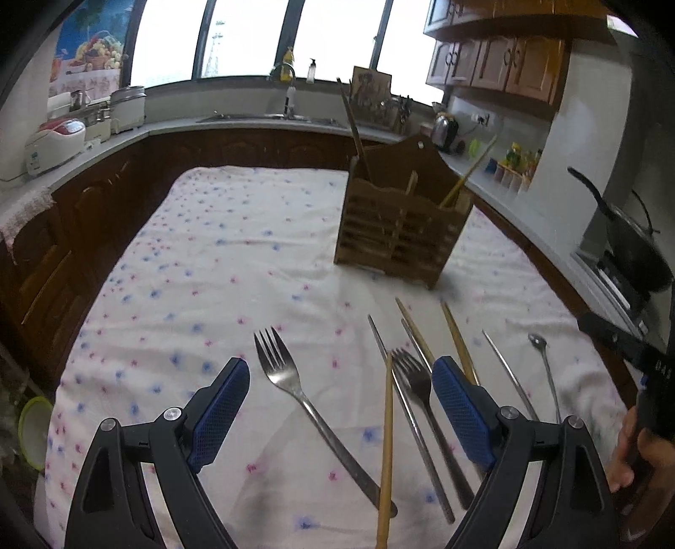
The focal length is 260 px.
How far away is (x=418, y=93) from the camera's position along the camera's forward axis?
5.122 ft

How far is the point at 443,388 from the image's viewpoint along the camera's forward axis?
0.096 m

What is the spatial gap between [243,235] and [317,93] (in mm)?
1615

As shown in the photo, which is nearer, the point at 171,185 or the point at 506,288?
the point at 506,288

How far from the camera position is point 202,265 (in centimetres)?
29.1

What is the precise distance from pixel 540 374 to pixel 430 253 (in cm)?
22.3

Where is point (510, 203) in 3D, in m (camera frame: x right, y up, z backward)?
(0.558, 0.280, -0.701)

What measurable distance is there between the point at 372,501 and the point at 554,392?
0.874 feet

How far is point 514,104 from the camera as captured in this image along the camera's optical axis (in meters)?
0.897

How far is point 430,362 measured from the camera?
24.8cm

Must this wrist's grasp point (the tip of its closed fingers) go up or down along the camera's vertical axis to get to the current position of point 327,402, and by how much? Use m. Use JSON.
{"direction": "down", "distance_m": 0.059}

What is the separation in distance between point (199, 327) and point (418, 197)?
0.268 meters

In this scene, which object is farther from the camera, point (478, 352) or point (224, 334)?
point (478, 352)

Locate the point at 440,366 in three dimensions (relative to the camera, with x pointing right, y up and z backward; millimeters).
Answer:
(41, -33, -101)

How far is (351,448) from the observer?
0.572ft

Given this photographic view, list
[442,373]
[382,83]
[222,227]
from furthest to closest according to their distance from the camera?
1. [382,83]
2. [222,227]
3. [442,373]

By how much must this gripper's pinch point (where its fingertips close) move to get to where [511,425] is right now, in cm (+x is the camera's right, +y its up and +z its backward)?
(5.3, -0.8, 7.1)

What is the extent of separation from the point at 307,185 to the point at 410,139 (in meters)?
0.294

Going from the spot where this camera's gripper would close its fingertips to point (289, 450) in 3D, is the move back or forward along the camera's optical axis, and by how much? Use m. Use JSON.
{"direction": "forward", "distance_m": 0.033}

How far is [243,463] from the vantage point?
0.483 ft

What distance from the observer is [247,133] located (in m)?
1.045

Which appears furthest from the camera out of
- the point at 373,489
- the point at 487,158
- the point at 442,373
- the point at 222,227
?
the point at 487,158

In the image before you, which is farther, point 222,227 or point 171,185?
point 171,185

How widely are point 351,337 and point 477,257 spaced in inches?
12.95

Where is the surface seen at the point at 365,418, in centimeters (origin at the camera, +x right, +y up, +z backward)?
(2.0, -10.7, -19.6)

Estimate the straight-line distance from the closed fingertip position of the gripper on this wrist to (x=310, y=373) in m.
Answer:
0.100

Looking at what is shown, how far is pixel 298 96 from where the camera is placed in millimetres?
1385
